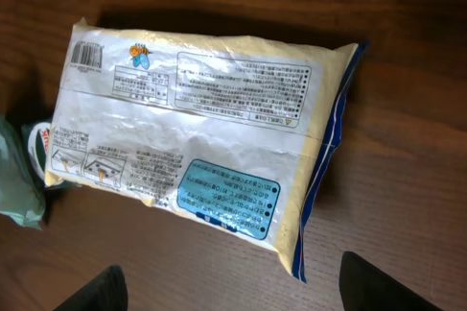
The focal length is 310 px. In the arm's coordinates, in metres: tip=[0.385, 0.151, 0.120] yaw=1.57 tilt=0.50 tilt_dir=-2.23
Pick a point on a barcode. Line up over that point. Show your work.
Barcode: at (87, 49)
Where the gripper would land: (282, 221)
Gap right in the image ≈ -0.129 m
Gap up in the image ≈ 0.098 m
Image right, in the arm's axes = (cos(yaw), sin(yaw)) = (cos(1.57), sin(1.57)) = (0.001, 1.000)
Image up, in the arm's axes = (-sin(yaw), cos(yaw)) = (-1.000, 0.001)
Move = gap right * image right + gap up * image up = -0.129 * (0.001, 1.000) + 0.098 * (-1.000, 0.001) = (-0.098, -0.129) m
Target = tip + move = (0.385, 0.151) + (-0.098, -0.129) = (0.287, 0.022) m
Distance to move = sqrt((-0.098)^2 + (-0.129)^2) = 0.162 m
Lined up already (within 0.02 m)? 0.162 >= 0.02, so no
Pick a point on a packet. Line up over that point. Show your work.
Packet: at (198, 116)
Where the gripper would land: (282, 221)
Gap right in the image ≈ -0.056 m
Gap up in the image ≈ 0.055 m
Image right, in the arm's axes = (cos(yaw), sin(yaw)) = (cos(1.57), sin(1.57)) = (0.001, 1.000)
Image up, in the arm's axes = (-sin(yaw), cos(yaw)) = (-1.000, 0.001)
Move = gap right * image right + gap up * image up = -0.056 * (0.001, 1.000) + 0.055 * (-1.000, 0.001) = (-0.055, -0.056) m
Target = tip + move = (0.385, 0.151) + (-0.055, -0.056) = (0.330, 0.095) m
Distance to move = sqrt((-0.055)^2 + (-0.056)^2) = 0.078 m
Lined up already (within 0.02 m)? 0.078 >= 0.02, so no
